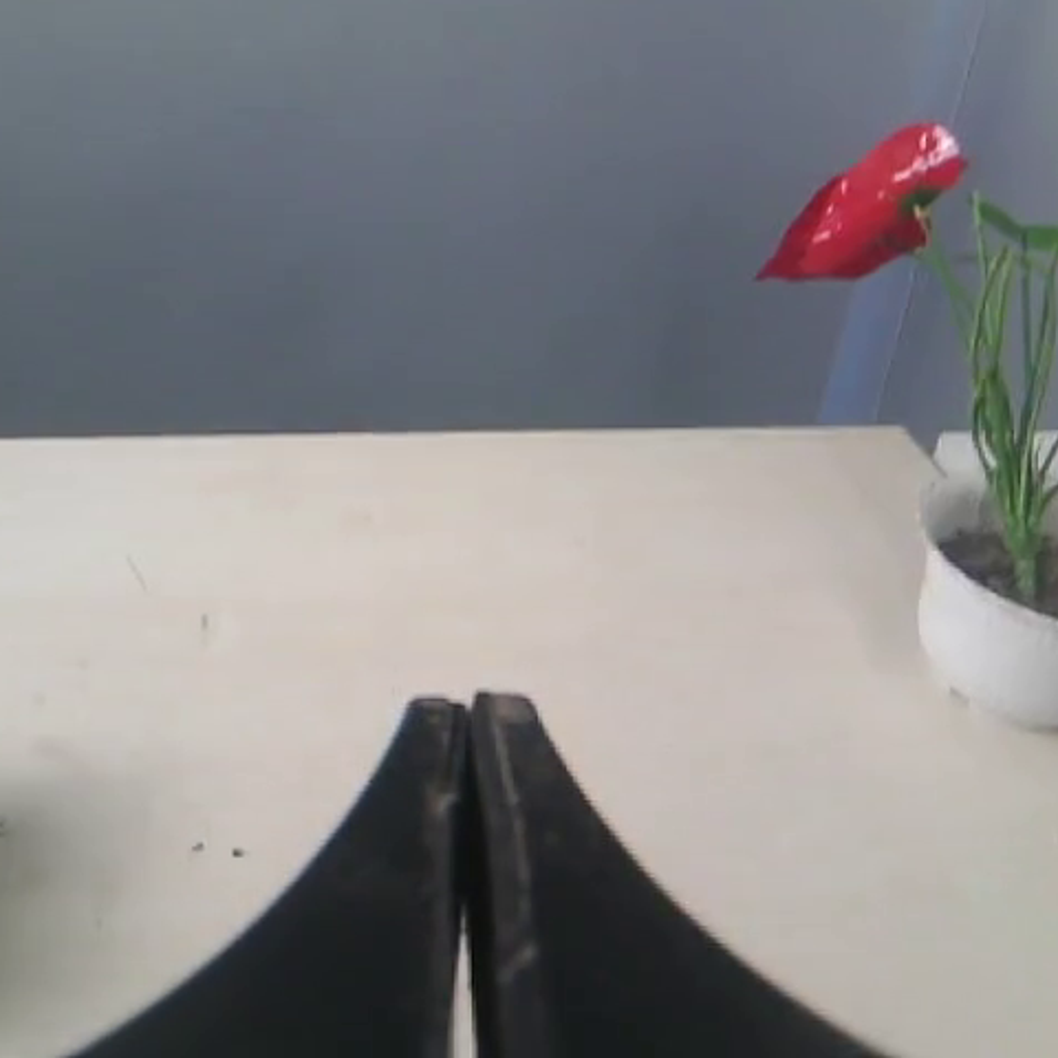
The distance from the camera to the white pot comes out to 0.48 meters.
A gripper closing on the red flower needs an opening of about 0.06 meters.
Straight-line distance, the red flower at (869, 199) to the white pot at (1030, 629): 0.28 meters.
